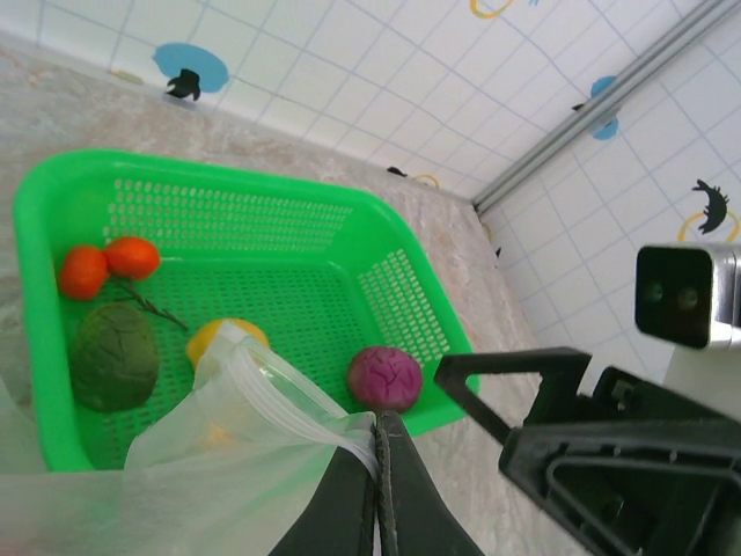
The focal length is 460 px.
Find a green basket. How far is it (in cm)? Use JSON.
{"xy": [313, 261], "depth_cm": 53.8}
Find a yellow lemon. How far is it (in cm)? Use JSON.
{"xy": [199, 338], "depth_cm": 36.1}
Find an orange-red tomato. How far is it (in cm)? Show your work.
Location: (83, 275)
Opposite edges: (71, 298), (96, 248)
Size in the image = √((96 - 71)² + (298 - 248)²) = 56 px
Actual size ≈ 4.1 cm
Depth = focal length · actual size / size in the image = 460 · 4.1 / 56 = 33.7 cm
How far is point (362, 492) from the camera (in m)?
0.06
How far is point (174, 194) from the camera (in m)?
0.38
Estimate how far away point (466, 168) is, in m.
0.89
